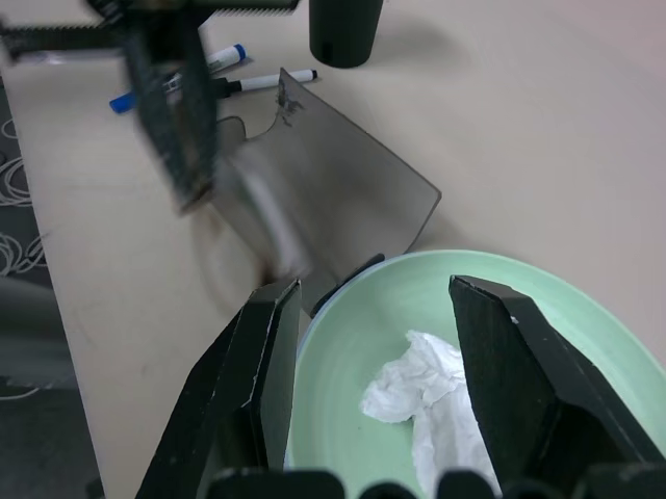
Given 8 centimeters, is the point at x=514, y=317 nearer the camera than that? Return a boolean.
True
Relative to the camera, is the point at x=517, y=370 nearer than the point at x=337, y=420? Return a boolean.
True
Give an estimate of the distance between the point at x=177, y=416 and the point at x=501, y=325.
5.3 centimeters
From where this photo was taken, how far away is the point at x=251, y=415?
5.6 centimeters
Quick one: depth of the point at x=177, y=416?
5.6 centimeters
